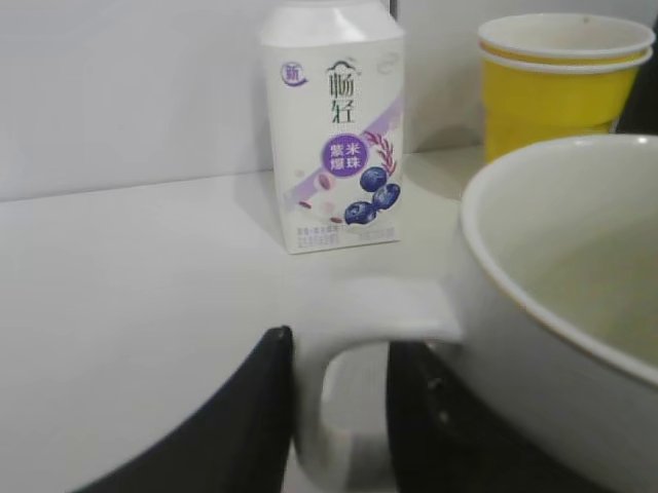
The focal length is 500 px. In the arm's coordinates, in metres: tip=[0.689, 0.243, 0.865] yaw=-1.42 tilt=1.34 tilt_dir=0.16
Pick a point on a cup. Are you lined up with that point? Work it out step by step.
Cup: pixel (536, 102)
Going straight down, the gripper lands at: (339, 465)
Gap right in the picture ≈ 0.084 m
Gap up in the picture ≈ 0.124 m
Picture right, in the arm's axes = (cos(yaw), sin(yaw)) = (cos(-1.42), sin(-1.42)) = (0.150, -0.989)
Picture up, in the arm's axes = (-sin(yaw), cos(yaw)) = (0.989, 0.150)
Move = gap right × picture right + gap up × picture up = 0.084 × (0.150, -0.989) + 0.124 × (0.989, 0.150) = (0.135, -0.064) m
Target = tip + move = (0.689, 0.243) + (0.135, -0.064) = (0.824, 0.179) m
Length of the move = √(0.135² + (-0.064)²) = 0.149 m
Lined up (within 0.02 m)? 0.149 ≥ 0.02, so no
